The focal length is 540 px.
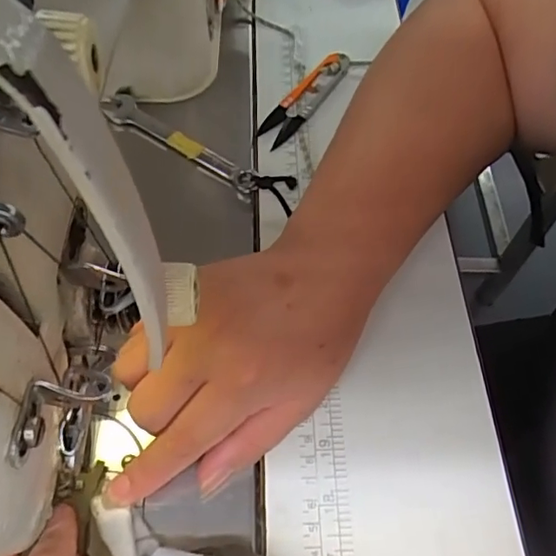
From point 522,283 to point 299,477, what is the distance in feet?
2.88

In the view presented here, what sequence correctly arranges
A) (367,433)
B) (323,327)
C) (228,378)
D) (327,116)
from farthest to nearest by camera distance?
(327,116) → (367,433) → (323,327) → (228,378)

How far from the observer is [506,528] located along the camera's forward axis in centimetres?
24.8

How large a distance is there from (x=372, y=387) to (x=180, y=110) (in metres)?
0.25

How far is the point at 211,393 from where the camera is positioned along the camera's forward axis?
8.94 inches

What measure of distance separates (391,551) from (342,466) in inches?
1.66

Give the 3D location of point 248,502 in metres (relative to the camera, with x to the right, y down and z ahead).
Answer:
(-0.014, 0.106, 0.254)

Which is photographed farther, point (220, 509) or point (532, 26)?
point (532, 26)

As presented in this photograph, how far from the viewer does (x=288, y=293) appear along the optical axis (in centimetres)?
24.9

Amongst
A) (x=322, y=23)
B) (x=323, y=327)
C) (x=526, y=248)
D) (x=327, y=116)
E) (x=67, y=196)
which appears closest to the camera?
(x=67, y=196)

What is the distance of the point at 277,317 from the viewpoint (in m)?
0.24

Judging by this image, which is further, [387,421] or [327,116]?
[327,116]

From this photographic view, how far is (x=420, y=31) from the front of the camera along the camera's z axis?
320 millimetres

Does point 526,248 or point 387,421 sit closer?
point 387,421

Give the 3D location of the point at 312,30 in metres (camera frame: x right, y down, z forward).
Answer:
(0.028, -0.205, 0.449)

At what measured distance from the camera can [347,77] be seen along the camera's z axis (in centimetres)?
39.8

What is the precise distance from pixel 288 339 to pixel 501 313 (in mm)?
962

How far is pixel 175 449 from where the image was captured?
0.23m

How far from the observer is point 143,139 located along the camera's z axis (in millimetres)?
372

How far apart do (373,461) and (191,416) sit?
96mm

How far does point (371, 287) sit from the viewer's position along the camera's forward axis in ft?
0.91

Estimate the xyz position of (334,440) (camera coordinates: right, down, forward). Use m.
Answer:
(0.028, 0.082, 0.271)

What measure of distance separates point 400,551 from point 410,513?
0.02 meters
